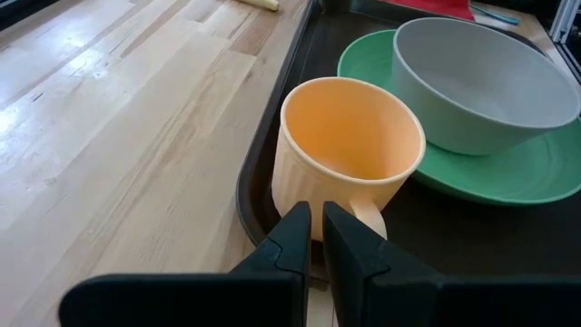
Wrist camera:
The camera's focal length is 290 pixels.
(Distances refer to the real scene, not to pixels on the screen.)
- line length the spot at pixel (363, 107) to the spot at pixel (427, 289): 7 inches.
- lens-to-spot at pixel (272, 213) distance: 9 inches.
- the spot at pixel (39, 123) z-depth: 10 inches.
- the spot at pixel (21, 55) camera depth: 12 inches.
- range offset the spot at pixel (460, 26) behind the spot at pixel (45, 101): 2 inches.
